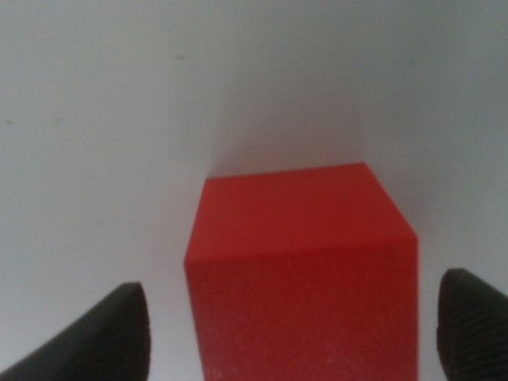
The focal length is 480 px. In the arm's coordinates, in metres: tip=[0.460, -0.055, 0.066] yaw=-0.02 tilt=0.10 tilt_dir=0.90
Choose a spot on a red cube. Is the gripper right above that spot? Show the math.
Red cube: pixel (302, 270)
Going straight down, the gripper lands at: (302, 307)
Error right in the image ≈ -0.001 m
Error up in the image ≈ 0.018 m
Image right, in the arm's axes = (cos(yaw), sin(yaw)) = (cos(-0.02), sin(-0.02)) = (1.000, -0.020)
Image up, in the arm's axes = (-sin(yaw), cos(yaw)) = (0.020, 1.000)
Move = error right · image right + error up · image up = -0.001 · (1.000, -0.020) + 0.018 · (0.020, 1.000) = (-0.001, 0.018) m
Goal = tip + move = (0.460, -0.055) + (-0.001, 0.018) = (0.459, -0.037) m
Distance to move = √((-0.001)² + 0.018²) = 0.018 m
Lined up (within 0.02 m)? 0.018 < 0.02, so yes
